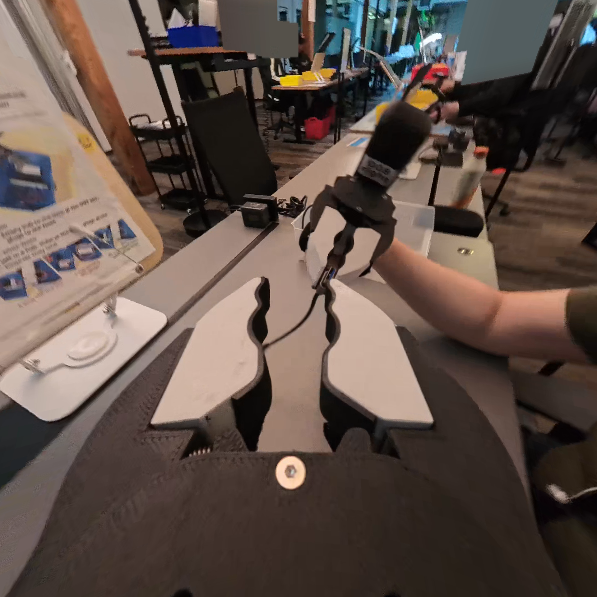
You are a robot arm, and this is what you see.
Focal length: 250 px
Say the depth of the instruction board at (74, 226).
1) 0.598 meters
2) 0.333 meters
2
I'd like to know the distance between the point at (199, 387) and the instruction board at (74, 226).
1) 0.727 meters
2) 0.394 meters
2
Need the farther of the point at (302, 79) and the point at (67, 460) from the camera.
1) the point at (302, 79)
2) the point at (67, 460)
1
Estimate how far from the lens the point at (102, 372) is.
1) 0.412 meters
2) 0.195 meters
1
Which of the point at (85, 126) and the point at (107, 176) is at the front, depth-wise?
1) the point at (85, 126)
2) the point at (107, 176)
2
